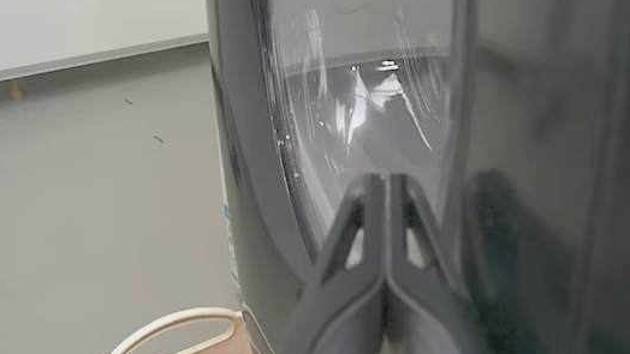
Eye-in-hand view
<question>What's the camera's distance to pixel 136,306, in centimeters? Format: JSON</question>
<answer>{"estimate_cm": 69.0}</answer>
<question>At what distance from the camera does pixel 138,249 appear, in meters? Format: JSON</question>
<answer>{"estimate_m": 0.790}</answer>
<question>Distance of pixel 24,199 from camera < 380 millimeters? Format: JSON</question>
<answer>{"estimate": false}</answer>
